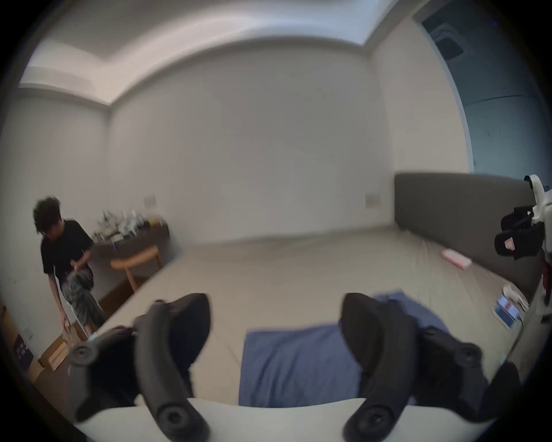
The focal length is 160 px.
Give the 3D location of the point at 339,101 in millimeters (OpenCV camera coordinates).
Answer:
(574, -1091, 1152)

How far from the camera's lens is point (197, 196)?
135.0cm

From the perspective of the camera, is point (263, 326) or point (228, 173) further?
point (228, 173)

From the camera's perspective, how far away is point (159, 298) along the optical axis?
0.652 meters

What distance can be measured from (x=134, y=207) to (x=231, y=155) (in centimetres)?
127.3

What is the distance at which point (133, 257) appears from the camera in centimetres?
90.9

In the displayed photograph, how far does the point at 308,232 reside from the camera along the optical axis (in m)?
1.417

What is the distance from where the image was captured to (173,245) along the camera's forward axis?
1459 millimetres

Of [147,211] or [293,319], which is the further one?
[147,211]

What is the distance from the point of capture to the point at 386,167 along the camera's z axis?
127.7 centimetres

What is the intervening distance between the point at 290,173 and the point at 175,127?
3.894 ft

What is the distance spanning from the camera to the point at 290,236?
1419 mm

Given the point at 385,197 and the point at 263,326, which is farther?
the point at 385,197

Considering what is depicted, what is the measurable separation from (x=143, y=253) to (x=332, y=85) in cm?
218.9

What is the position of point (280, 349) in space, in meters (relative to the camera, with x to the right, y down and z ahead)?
(0.012, 0.395, 0.407)

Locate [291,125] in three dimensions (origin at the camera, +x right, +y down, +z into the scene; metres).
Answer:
(0.130, -0.811, 1.218)

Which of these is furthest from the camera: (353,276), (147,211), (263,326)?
(147,211)

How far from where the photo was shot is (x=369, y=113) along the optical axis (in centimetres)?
116.7

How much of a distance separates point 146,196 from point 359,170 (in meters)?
2.110

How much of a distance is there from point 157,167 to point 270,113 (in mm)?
1188

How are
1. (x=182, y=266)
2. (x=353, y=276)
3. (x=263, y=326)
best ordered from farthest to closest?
(x=182, y=266), (x=353, y=276), (x=263, y=326)

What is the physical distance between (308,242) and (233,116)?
48.53 inches

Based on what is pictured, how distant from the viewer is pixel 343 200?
1.355m
